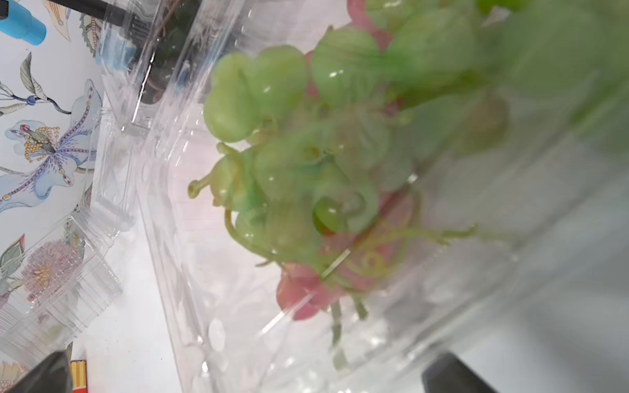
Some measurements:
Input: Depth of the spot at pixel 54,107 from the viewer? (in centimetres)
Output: 46.6 cm
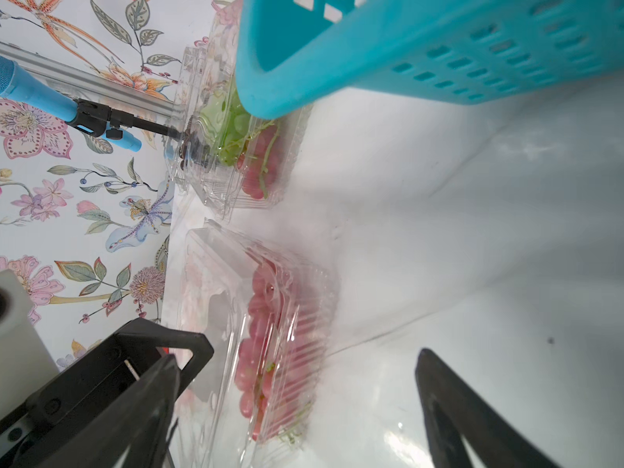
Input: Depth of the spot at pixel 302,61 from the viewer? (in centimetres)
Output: 7.1 cm
